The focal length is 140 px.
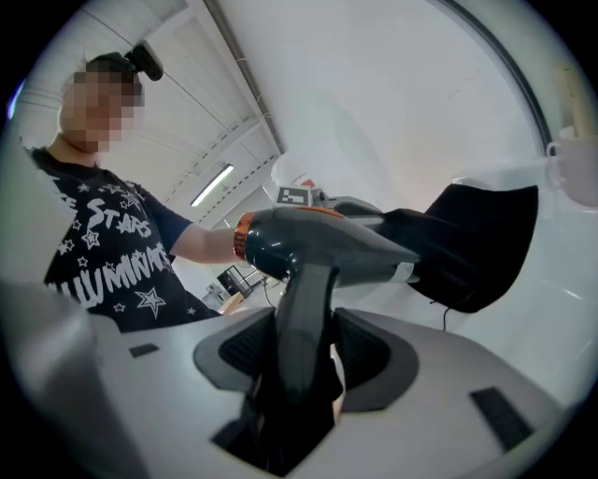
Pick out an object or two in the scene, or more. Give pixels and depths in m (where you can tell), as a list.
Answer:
- hair dryer [322,246]: 0.118 m
- cloth bag [472,248]

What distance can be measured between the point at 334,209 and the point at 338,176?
109.0cm

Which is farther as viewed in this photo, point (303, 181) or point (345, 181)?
point (345, 181)

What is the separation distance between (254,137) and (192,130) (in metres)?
1.310

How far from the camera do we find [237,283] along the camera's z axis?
3444 millimetres

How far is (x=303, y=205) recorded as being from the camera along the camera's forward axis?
0.225 meters

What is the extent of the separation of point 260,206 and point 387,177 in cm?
375.5

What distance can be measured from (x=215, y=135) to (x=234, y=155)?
0.786m

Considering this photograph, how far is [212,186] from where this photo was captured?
7.680ft

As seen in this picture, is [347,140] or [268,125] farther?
[268,125]

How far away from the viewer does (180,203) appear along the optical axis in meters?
2.442

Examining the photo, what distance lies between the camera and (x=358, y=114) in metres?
0.480

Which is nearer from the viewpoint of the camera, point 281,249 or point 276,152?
point 281,249

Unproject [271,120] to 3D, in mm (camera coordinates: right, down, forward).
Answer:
(-548, -2086, 2063)

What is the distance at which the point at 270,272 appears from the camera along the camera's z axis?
0.404 feet

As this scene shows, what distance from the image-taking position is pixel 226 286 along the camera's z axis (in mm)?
3414

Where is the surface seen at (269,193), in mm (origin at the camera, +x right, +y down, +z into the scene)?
(-914, -1239, 3804)

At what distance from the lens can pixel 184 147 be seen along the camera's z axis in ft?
5.076
